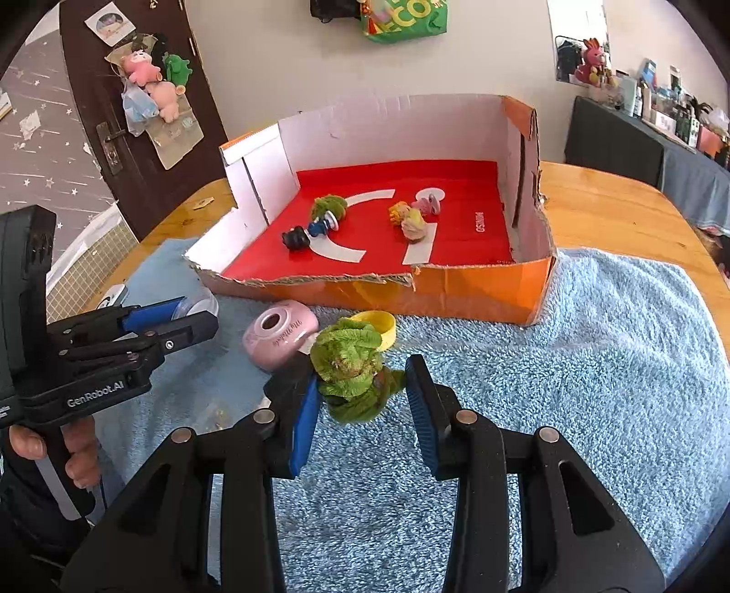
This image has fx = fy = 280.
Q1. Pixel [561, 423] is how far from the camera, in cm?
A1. Somewhere near 10.8 centimetres.

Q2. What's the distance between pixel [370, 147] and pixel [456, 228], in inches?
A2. Just about 6.0 inches.

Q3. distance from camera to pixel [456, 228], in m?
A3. Estimated at 0.234 metres.

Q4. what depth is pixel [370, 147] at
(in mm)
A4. 303 millimetres or so.

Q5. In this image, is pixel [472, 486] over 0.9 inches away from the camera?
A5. Yes.

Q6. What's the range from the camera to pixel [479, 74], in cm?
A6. The camera is 83.7 centimetres from pixel [479, 74].

